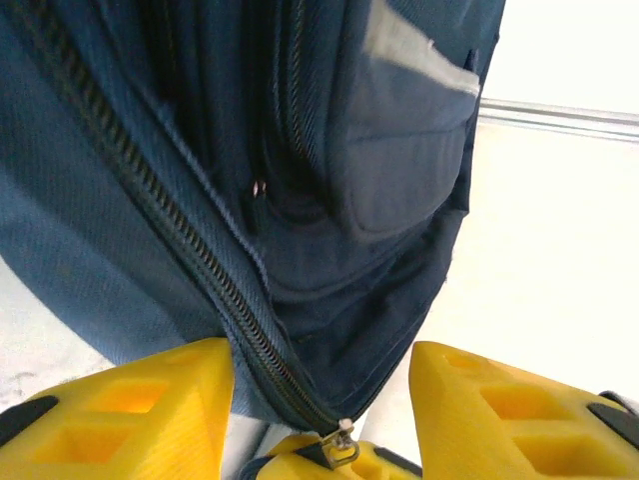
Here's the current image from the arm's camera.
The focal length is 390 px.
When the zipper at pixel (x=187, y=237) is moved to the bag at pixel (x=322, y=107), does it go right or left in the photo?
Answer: right
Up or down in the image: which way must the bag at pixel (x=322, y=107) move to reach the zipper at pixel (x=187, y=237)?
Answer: down
